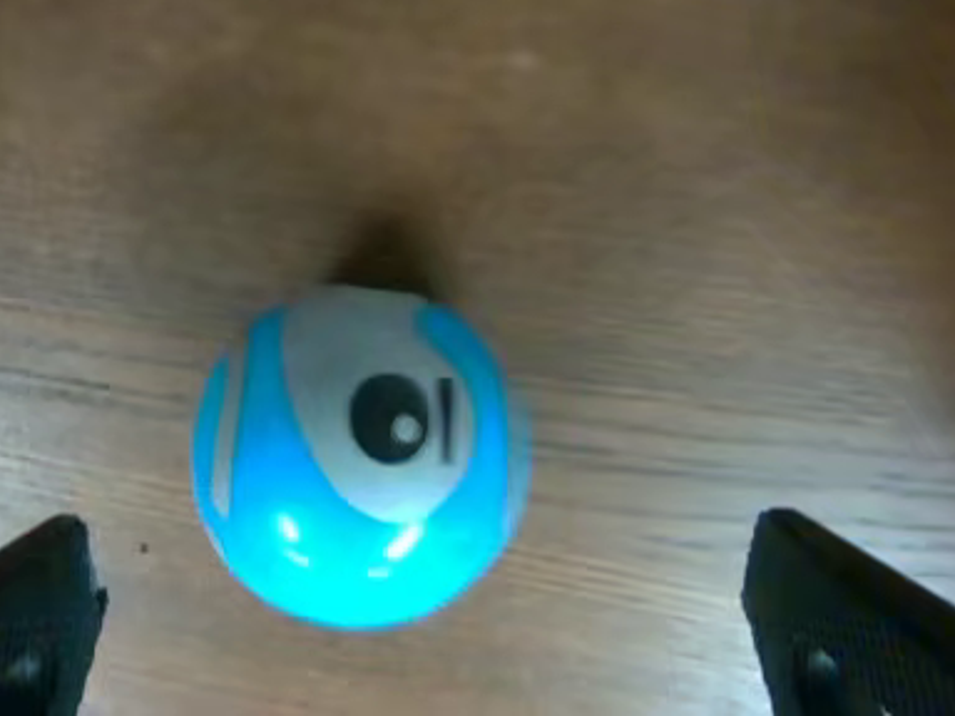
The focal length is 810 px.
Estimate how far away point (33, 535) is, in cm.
8.5
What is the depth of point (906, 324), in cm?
16.9
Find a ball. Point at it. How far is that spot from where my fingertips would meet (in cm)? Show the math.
Where the fingertips would meet: pixel (423, 556), depth ≈ 9.5 cm
Ball: pixel (359, 446), depth ≈ 12.0 cm
Forward = object depth − fingertip depth = 12.0 − 9.5 = 2.5 cm
Right of the fingertips ≈ -1.0 cm
Down from the fingertips ≈ -0.8 cm
Distance = √(forward² + right² + down²) = √(2.5² + (-1.0)² + (-0.8)²) = 2.8 cm
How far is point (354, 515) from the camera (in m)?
0.12
